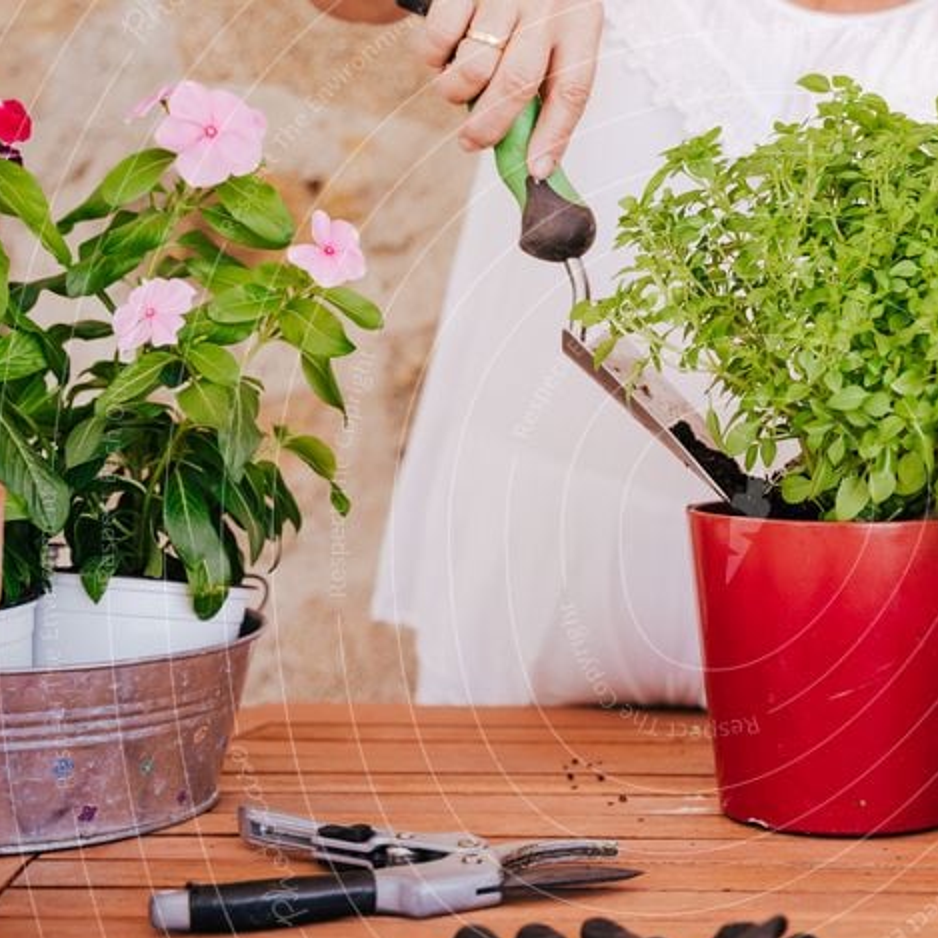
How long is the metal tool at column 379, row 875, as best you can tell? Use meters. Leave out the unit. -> 0.207
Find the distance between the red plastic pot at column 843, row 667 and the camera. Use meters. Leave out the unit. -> 1.079
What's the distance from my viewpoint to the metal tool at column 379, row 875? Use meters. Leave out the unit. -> 0.978
